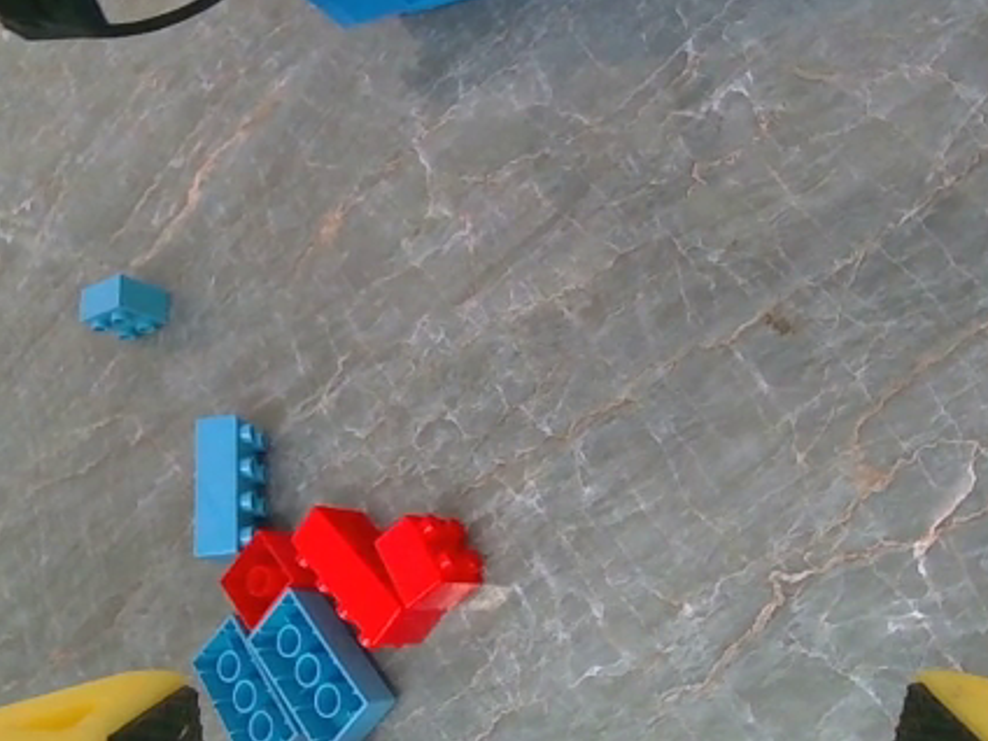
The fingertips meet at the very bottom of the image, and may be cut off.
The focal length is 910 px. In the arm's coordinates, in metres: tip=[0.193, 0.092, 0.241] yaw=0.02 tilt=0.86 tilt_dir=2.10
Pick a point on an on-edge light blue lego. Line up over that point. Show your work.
On-edge light blue lego: pixel (334, 693)
Going straight down, the gripper lands at: (904, 647)
Gap right in the picture ~ -0.220 m
Gap up in the picture ~ -0.020 m
Picture right, in the arm's axes = (cos(yaw), sin(yaw)) = (cos(0.02), sin(0.02)) = (1.000, 0.020)
Picture up, in the arm's axes = (-sin(yaw), cos(yaw)) = (-0.020, 1.000)
Move = gap right * picture right + gap up * picture up = -0.220 * (1.000, 0.020) + (-0.020) * (-0.020, 1.000) = (-0.220, -0.024) m
New position = tip + move = (0.193, 0.092) + (-0.220, -0.024) = (-0.027, 0.068) m
Distance to move = sqrt((-0.220)**2 + (-0.024)**2) = 0.221 m
Lined up to begin with (within 0.02 m)? 0.221 >= 0.02, so no
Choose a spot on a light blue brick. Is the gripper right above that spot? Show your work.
Light blue brick: pixel (231, 446)
Going straight down, the gripper lands at: (904, 647)
Gap right in the picture ~ -0.275 m
Gap up in the picture ~ 0.086 m
Picture right, in the arm's axes = (cos(yaw), sin(yaw)) = (cos(0.02), sin(0.02)) = (1.000, 0.020)
Picture up, in the arm's axes = (-sin(yaw), cos(yaw)) = (-0.020, 1.000)
Move = gap right * picture right + gap up * picture up = -0.275 * (1.000, 0.020) + 0.086 * (-0.020, 1.000) = (-0.277, 0.080) m
New position = tip + move = (0.193, 0.092) + (-0.277, 0.080) = (-0.084, 0.172) m
Distance to move = sqrt((-0.277)**2 + 0.080**2) = 0.288 m
Lined up (within 0.02 m)? 0.288 >= 0.02, so no
